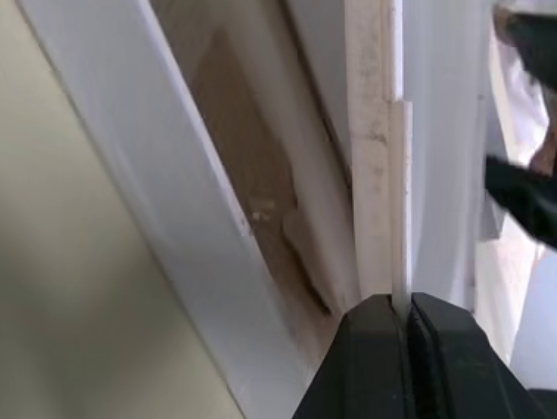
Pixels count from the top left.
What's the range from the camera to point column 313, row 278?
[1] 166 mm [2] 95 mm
[1] 166 mm

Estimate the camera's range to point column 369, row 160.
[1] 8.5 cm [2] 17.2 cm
[1] 8.5 cm

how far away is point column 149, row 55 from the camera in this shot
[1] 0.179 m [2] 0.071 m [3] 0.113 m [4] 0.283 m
[3] 0.113 m

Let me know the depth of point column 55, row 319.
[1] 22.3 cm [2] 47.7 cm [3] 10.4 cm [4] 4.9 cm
[3] 10.4 cm

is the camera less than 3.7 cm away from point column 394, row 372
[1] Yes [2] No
[2] No

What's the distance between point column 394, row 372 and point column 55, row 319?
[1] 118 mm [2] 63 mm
[2] 63 mm

